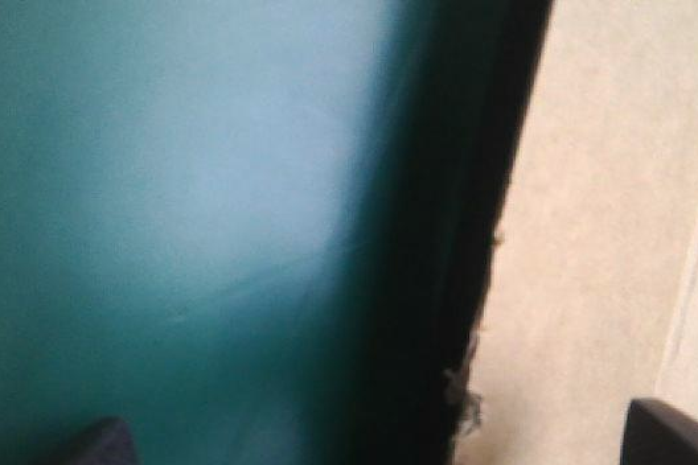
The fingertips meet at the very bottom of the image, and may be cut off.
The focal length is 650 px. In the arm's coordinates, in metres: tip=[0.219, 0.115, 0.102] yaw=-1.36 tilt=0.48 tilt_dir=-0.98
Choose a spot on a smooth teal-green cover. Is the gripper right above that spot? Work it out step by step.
Smooth teal-green cover: pixel (205, 188)
Spot straight below the gripper: (315, 400)
Gap right in the picture ≈ -0.021 m
Gap up in the picture ≈ 0.049 m
Picture right, in the arm's axes = (cos(yaw), sin(yaw)) = (cos(-1.36), sin(-1.36)) = (0.209, -0.978)
Picture up, in the arm's axes = (-sin(yaw), cos(yaw)) = (0.978, 0.209)
Move = gap right × picture right + gap up × picture up = -0.021 × (0.209, -0.978) + 0.049 × (0.978, 0.209) = (0.044, 0.031) m
Goal = tip + move = (0.219, 0.115) + (0.044, 0.031) = (0.263, 0.146) m
Length of the move = √(0.044² + 0.031²) = 0.054 m
Lined up (within 0.02 m)? 0.054 ≥ 0.02, so no
